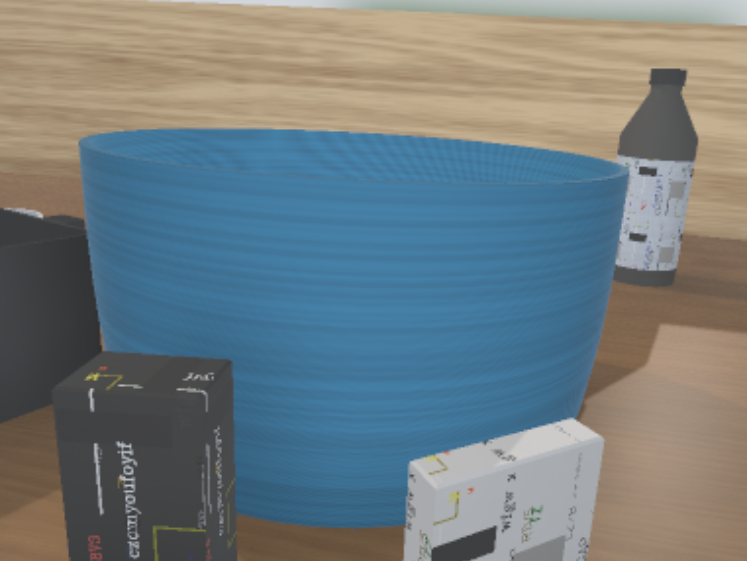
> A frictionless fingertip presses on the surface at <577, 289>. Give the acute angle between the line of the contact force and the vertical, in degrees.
88
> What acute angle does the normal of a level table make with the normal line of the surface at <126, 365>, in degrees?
0
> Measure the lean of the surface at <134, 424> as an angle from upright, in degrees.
0
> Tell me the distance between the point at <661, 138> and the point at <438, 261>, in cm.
40.9
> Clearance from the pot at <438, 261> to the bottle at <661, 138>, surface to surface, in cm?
21.1
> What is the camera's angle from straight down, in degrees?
74
